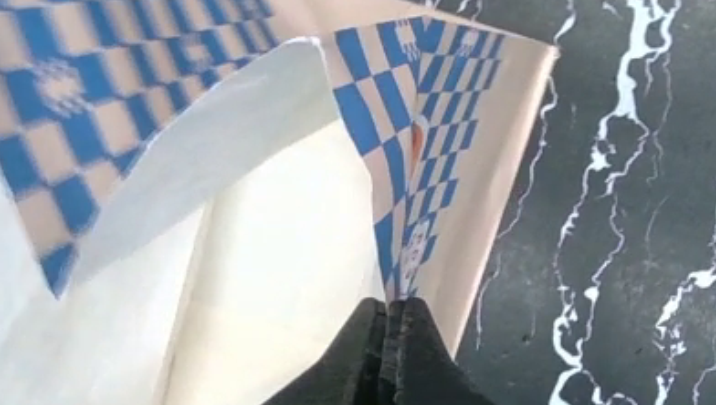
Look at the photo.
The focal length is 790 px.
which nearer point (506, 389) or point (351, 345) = Point (351, 345)
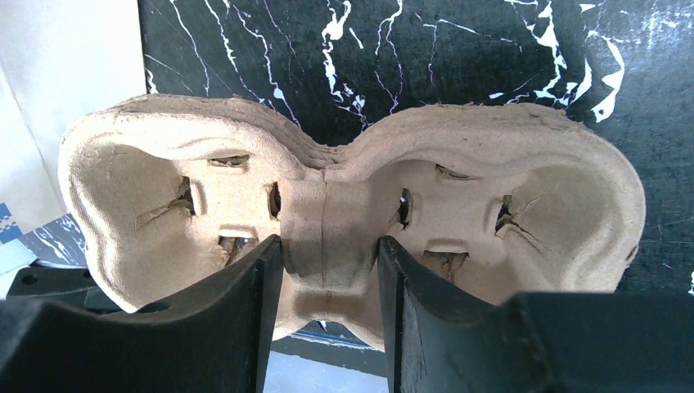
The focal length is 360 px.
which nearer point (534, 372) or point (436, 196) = Point (534, 372)
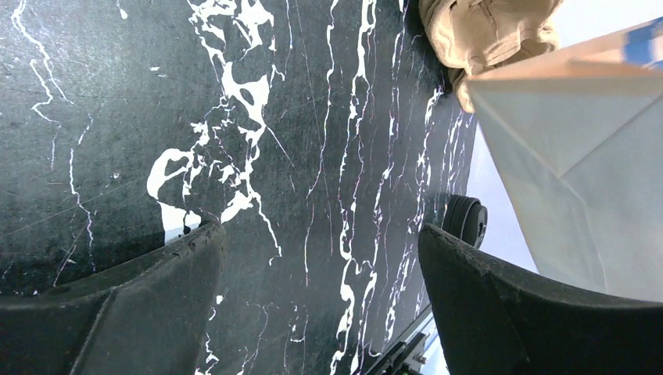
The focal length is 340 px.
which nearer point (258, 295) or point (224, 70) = Point (224, 70)
